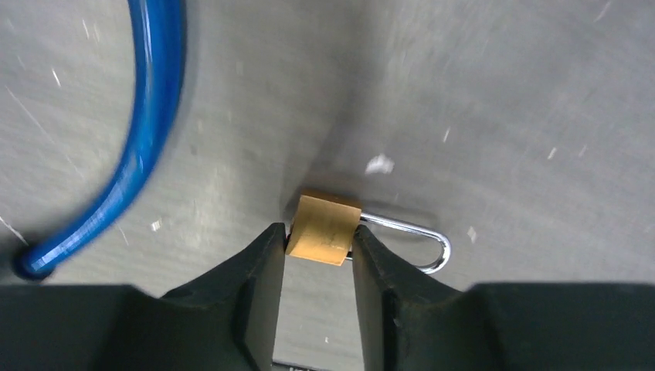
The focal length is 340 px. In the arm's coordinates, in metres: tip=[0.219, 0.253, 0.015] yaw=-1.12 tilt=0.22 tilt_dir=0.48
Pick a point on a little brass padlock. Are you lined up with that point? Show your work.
Little brass padlock: at (324, 224)
Where the gripper would land: (316, 230)
Gap right in the image: about 0.003 m
Gap up in the image: about 0.009 m
Image right, in the arm's axes = (cos(yaw), sin(yaw)) = (cos(-1.12), sin(-1.12)) = (0.436, -0.900)
Image up, in the arm's axes = (-sin(yaw), cos(yaw)) = (0.900, 0.436)
Move = gap right * image right + gap up * image up = 0.003 * (0.436, -0.900) + 0.009 * (0.900, 0.436) = (0.009, 0.001) m
Goal = tip + move = (0.219, 0.253) + (0.009, 0.001) = (0.228, 0.254) m
Distance to move = sqrt(0.009^2 + 0.001^2) = 0.009 m
Lined up (within 0.02 m)? 0.009 < 0.02, so yes
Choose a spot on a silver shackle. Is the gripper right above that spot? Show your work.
Silver shackle: at (421, 243)
Where the gripper would land: (316, 230)
Gap right in the image: about 0.052 m
Gap up in the image: about -0.017 m
Image right, in the arm's axes = (cos(yaw), sin(yaw)) = (cos(-1.12), sin(-1.12)) = (0.436, -0.900)
Image up, in the arm's axes = (-sin(yaw), cos(yaw)) = (0.900, 0.436)
Move = gap right * image right + gap up * image up = 0.052 * (0.436, -0.900) + (-0.017) * (0.900, 0.436) = (0.007, -0.054) m
Goal = tip + move = (0.219, 0.253) + (0.007, -0.054) = (0.226, 0.199) m
Distance to move = sqrt(0.007^2 + (-0.054)^2) = 0.054 m
Lined up (within 0.02 m)? 0.054 >= 0.02, so no
